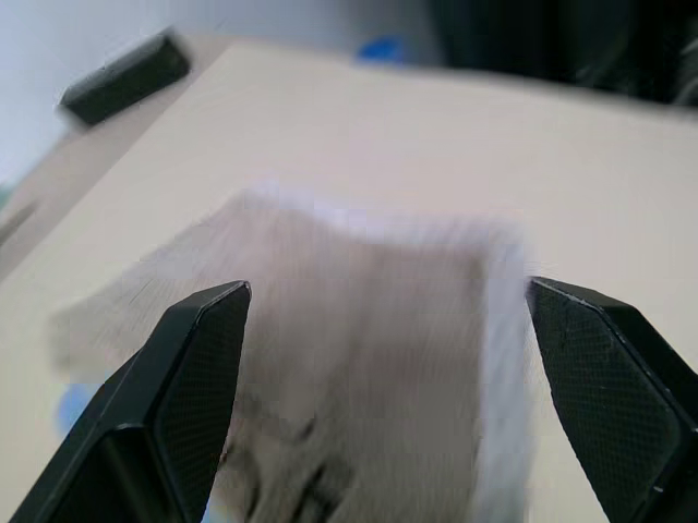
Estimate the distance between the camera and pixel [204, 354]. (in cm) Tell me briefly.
Somewhere near 7.3 centimeters.
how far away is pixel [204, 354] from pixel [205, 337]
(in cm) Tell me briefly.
Estimated: 0.3 centimeters.
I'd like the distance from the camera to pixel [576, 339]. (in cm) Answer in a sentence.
It's roughly 8.1 centimeters from the lens.
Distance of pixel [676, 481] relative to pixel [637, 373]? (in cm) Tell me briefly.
~1.4 centimeters
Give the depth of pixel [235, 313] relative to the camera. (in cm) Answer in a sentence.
The camera is 9.3 centimeters from pixel [235, 313].
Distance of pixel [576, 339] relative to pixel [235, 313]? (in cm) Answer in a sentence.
I get 6.8 centimeters.
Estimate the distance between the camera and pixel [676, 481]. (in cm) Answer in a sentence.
It's roughly 5.8 centimeters from the lens.
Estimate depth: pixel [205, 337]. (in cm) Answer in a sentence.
Pixel [205, 337] sits about 7.4 centimeters away.
